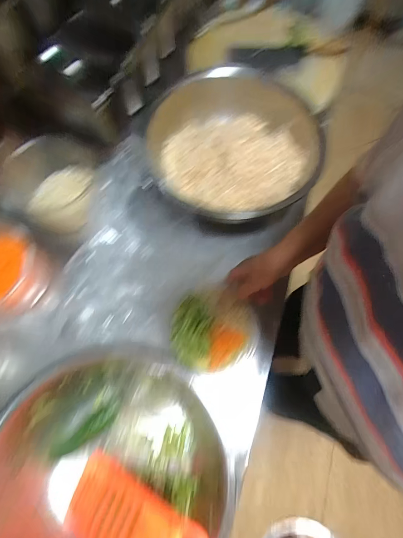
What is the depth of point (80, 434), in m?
0.441
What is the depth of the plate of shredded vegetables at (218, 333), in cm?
49.5
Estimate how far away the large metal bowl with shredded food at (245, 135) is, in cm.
61.1
